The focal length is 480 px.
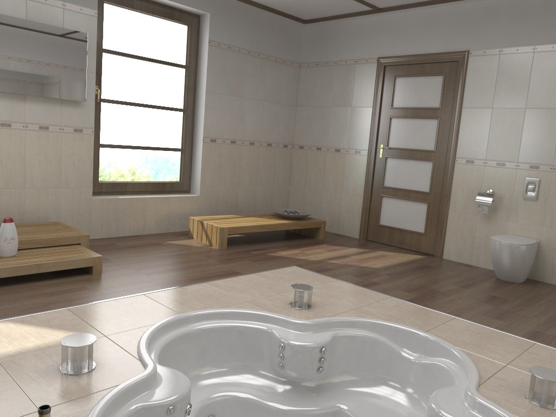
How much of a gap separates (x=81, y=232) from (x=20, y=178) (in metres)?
0.78

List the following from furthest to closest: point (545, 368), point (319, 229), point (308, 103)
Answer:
point (308, 103)
point (319, 229)
point (545, 368)

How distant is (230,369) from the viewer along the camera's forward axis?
2964 mm

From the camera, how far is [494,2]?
4.63 metres

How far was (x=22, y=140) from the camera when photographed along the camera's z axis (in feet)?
13.5

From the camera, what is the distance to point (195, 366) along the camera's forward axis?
2.88 metres

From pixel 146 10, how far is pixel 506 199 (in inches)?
159

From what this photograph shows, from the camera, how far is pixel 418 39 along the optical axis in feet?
17.0

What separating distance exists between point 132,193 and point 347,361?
3125 mm

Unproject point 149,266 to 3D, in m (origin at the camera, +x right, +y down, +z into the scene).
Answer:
(-1.04, 0.47, 3.88)

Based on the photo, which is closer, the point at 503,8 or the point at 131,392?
the point at 131,392

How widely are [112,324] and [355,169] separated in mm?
3835

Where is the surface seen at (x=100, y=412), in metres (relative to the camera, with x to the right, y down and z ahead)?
(-0.67, 0.77, 1.81)

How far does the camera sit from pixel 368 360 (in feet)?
9.78

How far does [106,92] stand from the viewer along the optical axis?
4.77 m

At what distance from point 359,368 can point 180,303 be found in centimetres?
120

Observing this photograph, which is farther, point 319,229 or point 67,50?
point 319,229

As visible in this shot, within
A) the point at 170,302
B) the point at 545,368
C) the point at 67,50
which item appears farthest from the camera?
the point at 67,50

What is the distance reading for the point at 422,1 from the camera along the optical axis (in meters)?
4.88

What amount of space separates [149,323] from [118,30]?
3269 mm

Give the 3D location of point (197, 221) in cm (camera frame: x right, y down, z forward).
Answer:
(-83, 14, 500)

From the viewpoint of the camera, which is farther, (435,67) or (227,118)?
(227,118)

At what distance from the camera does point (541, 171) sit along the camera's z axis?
14.4 ft
